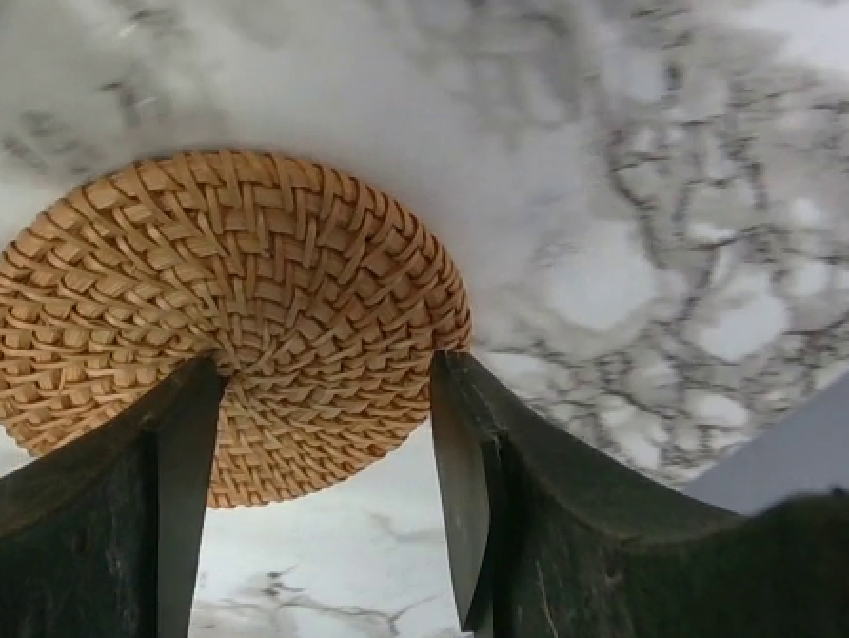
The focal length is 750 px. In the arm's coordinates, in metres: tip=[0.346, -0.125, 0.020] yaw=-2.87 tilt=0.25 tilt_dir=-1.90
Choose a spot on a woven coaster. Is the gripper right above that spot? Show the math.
Woven coaster: at (273, 265)
Where the gripper would land: (324, 355)
Offset right in the image ≈ -0.009 m
Offset up in the image ≈ 0.021 m
Image right, in the arm's axes = (cos(yaw), sin(yaw)) = (cos(-2.87), sin(-2.87)) = (-0.963, -0.268)
Image up, in the arm's axes = (-sin(yaw), cos(yaw)) = (0.268, -0.963)
Move = offset right * image right + offset up * image up = -0.009 * (-0.963, -0.268) + 0.021 * (0.268, -0.963) = (0.014, -0.018) m
Target = tip + move = (0.346, -0.125) + (0.014, -0.018) = (0.360, -0.143) m
Distance to move = sqrt(0.014^2 + (-0.018)^2) = 0.023 m
Lined up (within 0.02 m)? 0.023 >= 0.02, so no
